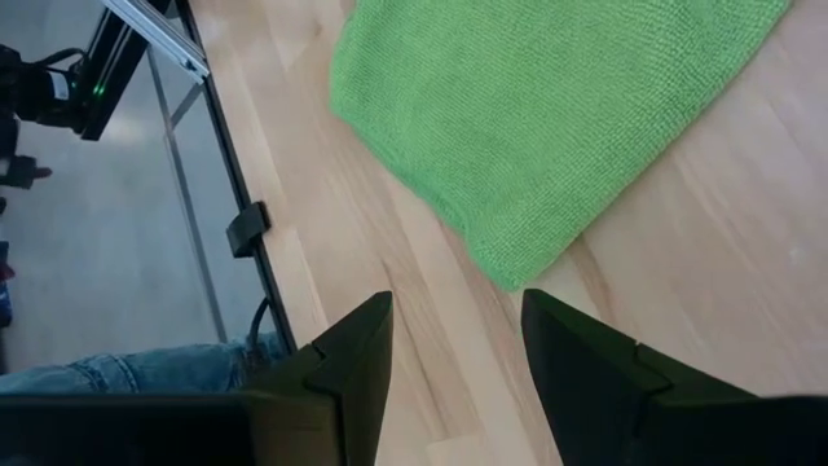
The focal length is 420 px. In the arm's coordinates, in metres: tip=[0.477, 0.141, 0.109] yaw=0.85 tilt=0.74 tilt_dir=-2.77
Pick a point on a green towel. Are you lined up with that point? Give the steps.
Green towel: at (515, 101)
Going straight down, the gripper lands at: (588, 268)
Error right in the picture ≈ -0.036 m
Error up in the picture ≈ 0.082 m
Picture right, in the arm's axes = (cos(yaw), sin(yaw)) = (cos(0.85), sin(0.85)) = (0.660, 0.751)
Picture up, in the arm's axes = (-sin(yaw), cos(yaw)) = (-0.751, 0.660)
Move = error right × picture right + error up × picture up = -0.036 × (0.660, 0.751) + 0.082 × (-0.751, 0.660) = (-0.085, 0.027) m
Target = tip + move = (0.477, 0.141) + (-0.085, 0.027) = (0.392, 0.168) m
Length of the move = √((-0.085)² + 0.027²) = 0.089 m
Lined up (within 0.02 m)? 0.089 ≥ 0.02, so no
